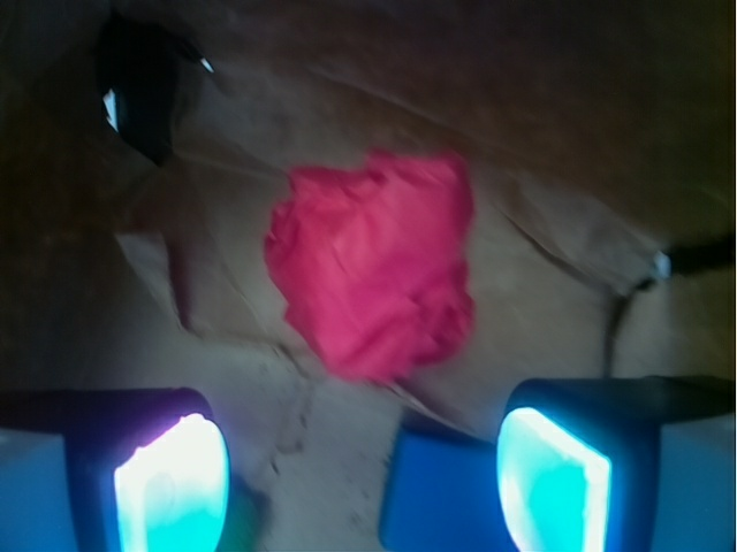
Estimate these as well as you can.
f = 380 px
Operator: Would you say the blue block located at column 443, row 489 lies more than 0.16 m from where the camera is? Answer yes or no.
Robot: No.
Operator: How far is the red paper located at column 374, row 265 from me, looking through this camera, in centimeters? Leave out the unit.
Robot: 7.8
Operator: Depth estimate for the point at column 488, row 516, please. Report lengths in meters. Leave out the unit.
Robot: 0.099
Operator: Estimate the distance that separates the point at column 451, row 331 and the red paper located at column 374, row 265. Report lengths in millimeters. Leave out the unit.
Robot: 25
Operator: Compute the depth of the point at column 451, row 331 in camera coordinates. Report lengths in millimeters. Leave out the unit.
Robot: 87
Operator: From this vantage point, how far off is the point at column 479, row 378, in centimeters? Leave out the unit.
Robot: 11.3
